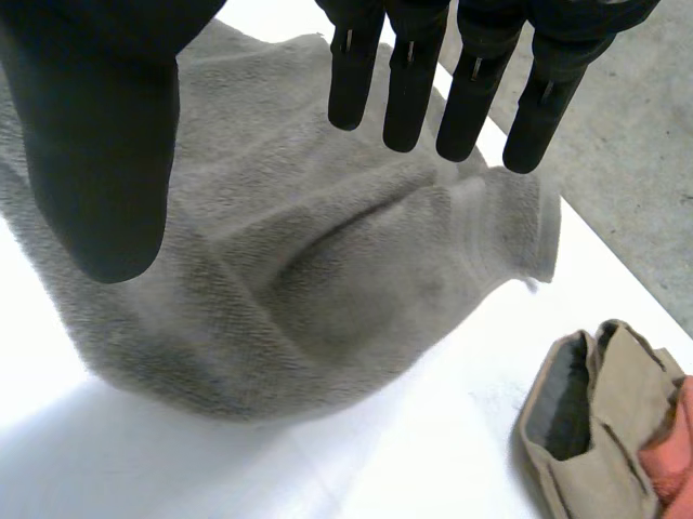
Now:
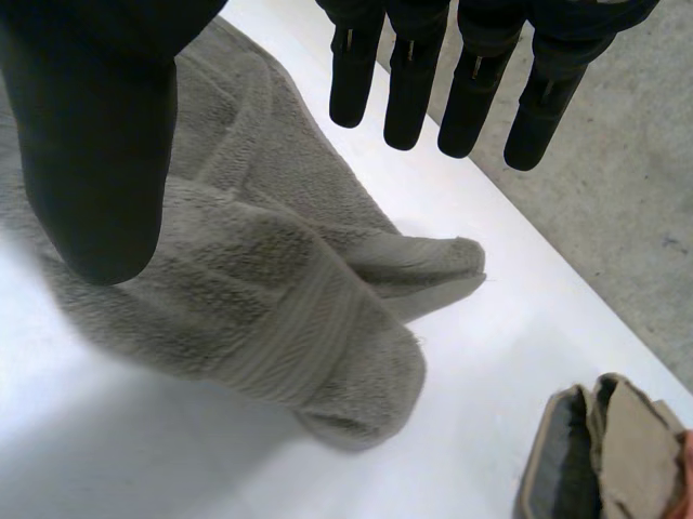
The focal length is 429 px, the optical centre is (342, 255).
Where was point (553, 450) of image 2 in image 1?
[553, 386]
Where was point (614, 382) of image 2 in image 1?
[615, 327]
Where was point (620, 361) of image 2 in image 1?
[630, 315]
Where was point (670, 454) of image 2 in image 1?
[665, 393]
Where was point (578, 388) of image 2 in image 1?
[581, 333]
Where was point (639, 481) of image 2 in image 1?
[628, 411]
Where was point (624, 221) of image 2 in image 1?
[642, 177]
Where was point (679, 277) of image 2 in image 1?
out of view
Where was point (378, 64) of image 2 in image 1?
hidden
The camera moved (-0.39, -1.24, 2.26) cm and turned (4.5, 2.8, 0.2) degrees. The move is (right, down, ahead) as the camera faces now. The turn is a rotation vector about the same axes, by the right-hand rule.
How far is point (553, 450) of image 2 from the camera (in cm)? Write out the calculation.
In image 1: (553, 386)
Lens distortion: small
Corrected for the turn = (553, 386) rotated by (-4.5, -2.8, -0.2) degrees = (533, 420)
Parallax in y = 420 − 450 = -30 px
Pixels from centre = 420 − 255 = 165 px
Depth = (focal length × move down − pixels from centre × move ahead) ÷ parallax = (429 × (-1.24) − 165 × 2.26) ÷ (-30) = (-531.96 − 372.9) ÷ (-30) = -904.86 ÷ (-30) = 30.2 cm
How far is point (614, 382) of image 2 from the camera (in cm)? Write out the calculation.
In image 1: (615, 327)
Lens distortion: small
Corrected for the turn = (615, 327) rotated by (-4.5, -2.8, -0.2) degrees = (591, 359)
Parallax in x = 591 − 614 = -23 px
Pixels from centre = 591 − 342 = 249 px
Depth = (focal length × move right − pixels from centre × move ahead) ÷ parallax = (429 × (-0.39) − 249 × 2.26) ÷ (-23) = (-167.31 − 562.74) ÷ (-23) = -730.05 ÷ (-23) = 31.7 cm
